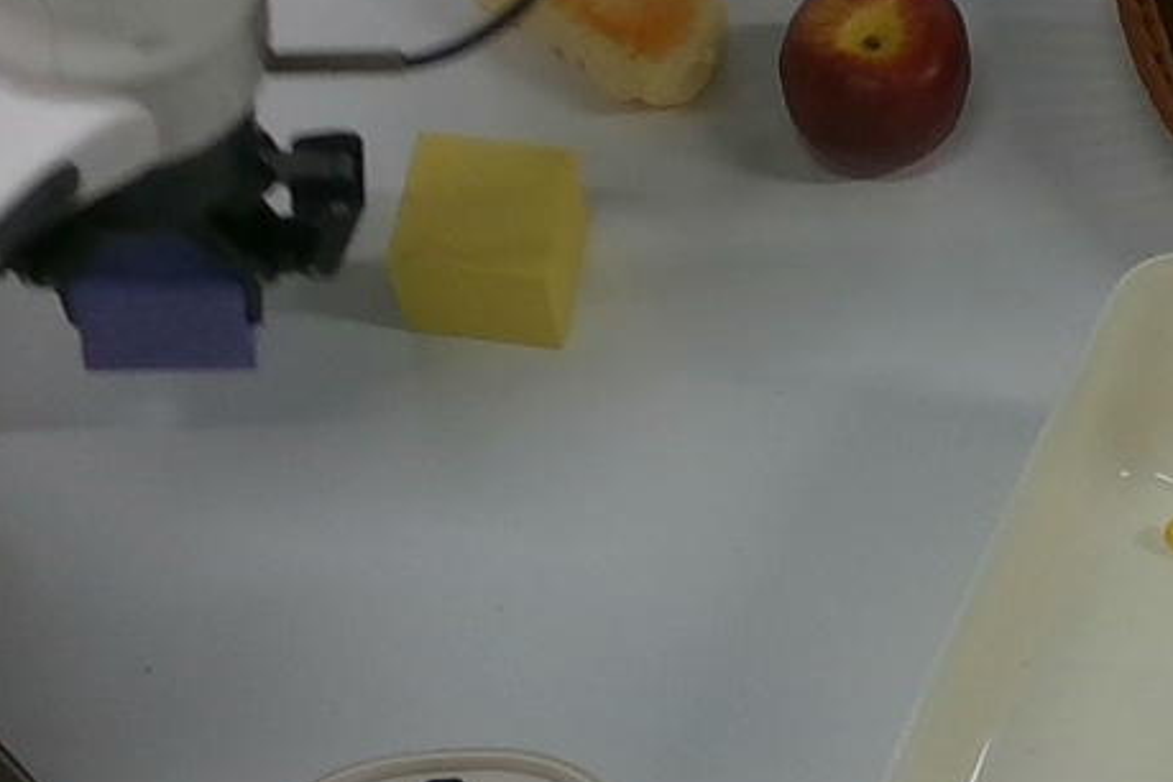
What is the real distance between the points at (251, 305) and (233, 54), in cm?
19.8
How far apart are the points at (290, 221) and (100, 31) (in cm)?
20.5
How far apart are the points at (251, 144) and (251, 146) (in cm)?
0.1
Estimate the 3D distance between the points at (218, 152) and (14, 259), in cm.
13.0
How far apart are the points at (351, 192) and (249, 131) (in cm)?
5.3
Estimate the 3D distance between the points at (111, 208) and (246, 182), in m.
0.057
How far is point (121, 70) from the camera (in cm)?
59.8
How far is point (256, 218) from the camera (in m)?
0.788
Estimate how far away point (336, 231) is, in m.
0.759
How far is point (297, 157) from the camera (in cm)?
74.0
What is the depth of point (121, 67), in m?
0.598
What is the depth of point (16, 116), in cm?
60.7
